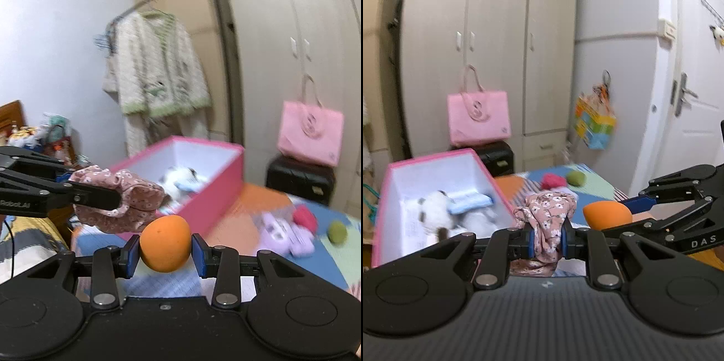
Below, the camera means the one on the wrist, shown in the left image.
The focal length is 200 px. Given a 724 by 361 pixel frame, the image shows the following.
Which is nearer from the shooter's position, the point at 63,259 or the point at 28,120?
the point at 63,259

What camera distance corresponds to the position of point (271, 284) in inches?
2.42

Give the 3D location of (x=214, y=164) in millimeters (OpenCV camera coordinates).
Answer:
(88, -40, 524)

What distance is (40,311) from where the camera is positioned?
0.131 ft

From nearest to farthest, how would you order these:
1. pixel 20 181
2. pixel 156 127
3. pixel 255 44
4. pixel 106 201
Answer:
pixel 20 181
pixel 106 201
pixel 255 44
pixel 156 127

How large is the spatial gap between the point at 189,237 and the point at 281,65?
3.555 feet

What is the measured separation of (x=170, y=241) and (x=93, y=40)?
1.71 meters

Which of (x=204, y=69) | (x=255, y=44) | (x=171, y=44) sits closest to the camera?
(x=255, y=44)

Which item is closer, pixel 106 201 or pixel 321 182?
pixel 106 201

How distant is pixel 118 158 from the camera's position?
5.658 ft

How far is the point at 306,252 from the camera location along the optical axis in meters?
0.29

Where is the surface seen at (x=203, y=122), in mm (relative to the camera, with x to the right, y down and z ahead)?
(160, -402, 1383)

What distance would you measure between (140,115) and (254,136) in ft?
2.15

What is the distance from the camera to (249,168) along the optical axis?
1240 mm

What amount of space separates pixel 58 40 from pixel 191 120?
3.810 feet

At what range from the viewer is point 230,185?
426 mm

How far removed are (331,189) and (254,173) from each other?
52.8 cm

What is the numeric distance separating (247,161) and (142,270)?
41.93 inches

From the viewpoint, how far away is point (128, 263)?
3.76 inches

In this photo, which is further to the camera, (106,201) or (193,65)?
(193,65)

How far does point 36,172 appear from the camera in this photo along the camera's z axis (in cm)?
17.4

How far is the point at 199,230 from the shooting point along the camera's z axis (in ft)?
1.14

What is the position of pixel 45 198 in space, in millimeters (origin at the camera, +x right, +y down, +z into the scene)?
(-94, 12, 123)
